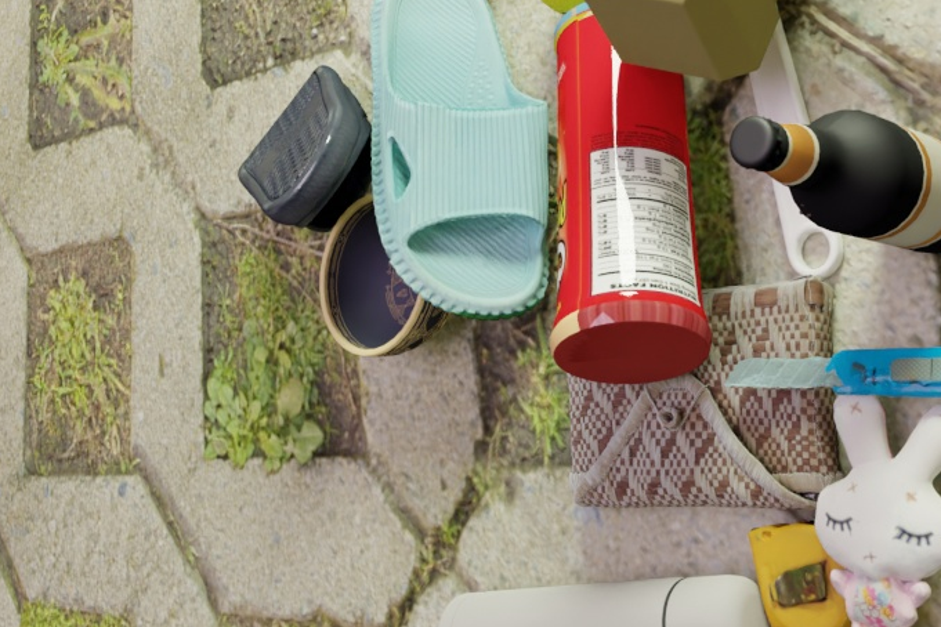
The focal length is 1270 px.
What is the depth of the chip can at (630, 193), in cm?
72.9
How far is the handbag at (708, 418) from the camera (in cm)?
73.0
